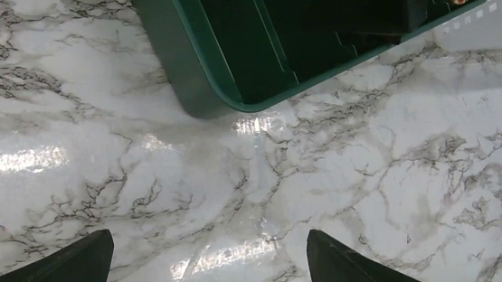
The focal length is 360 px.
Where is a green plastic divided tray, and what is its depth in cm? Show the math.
Position in the image: (234, 45)
Edges: (153, 45), (390, 45)
Apparent size = 390 - 153 = 237 px
True size ≈ 17.1 cm
Distance from the camera = focal length × true size / apparent size = 360 × 17.1 / 237 = 26.0 cm
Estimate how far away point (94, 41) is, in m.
0.26
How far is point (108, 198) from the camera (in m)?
0.27
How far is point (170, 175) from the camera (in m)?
0.29
